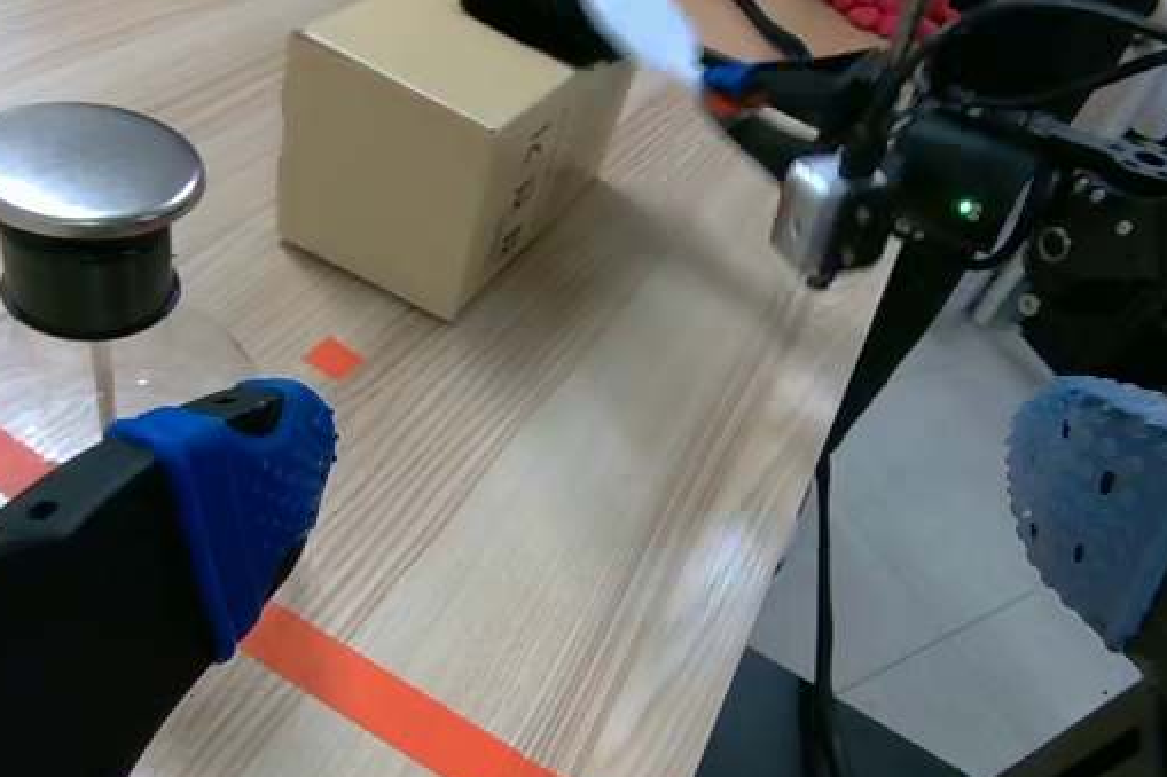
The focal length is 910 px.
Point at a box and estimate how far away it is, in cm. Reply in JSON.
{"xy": [439, 136], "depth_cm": 35.9}
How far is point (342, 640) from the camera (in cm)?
30.1
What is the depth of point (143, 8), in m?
0.534
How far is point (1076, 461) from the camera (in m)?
0.099
